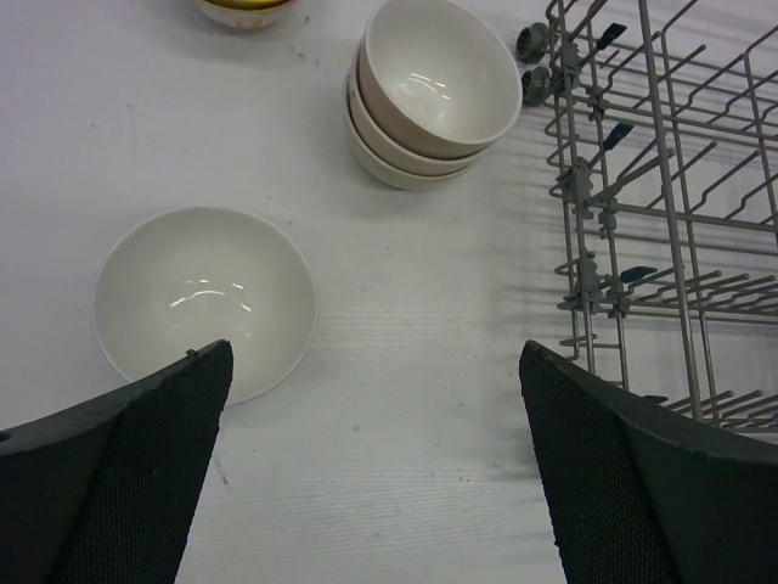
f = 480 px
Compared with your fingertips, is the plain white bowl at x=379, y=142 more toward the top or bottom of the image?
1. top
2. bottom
1.
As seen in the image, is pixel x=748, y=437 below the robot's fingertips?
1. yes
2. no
1.
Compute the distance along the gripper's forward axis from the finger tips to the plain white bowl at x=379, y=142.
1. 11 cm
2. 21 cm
2.
